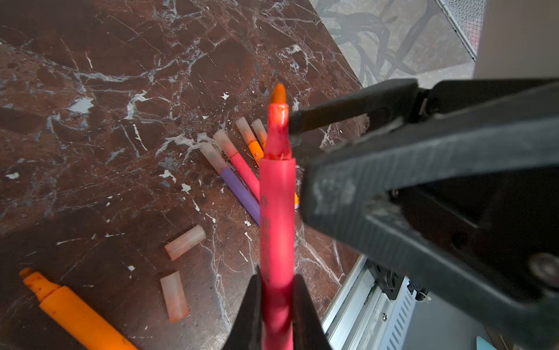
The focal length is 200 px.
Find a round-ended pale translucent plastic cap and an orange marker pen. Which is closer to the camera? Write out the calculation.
Round-ended pale translucent plastic cap: at (226, 145), depth: about 25.1 cm
Orange marker pen: at (63, 305), depth: about 14.1 cm
Depths: 14.1 < 25.1
Closer: orange marker pen
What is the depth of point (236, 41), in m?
0.340
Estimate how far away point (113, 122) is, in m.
0.206
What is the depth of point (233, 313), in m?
0.203
